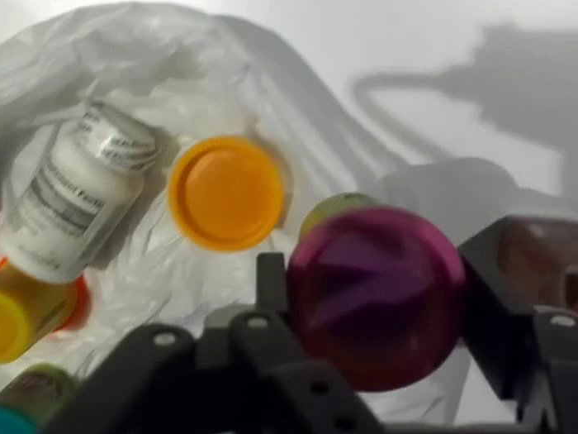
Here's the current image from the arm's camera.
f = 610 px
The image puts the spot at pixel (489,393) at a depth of 34 cm.
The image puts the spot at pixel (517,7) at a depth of 29 cm.
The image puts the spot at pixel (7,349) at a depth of 29 cm.
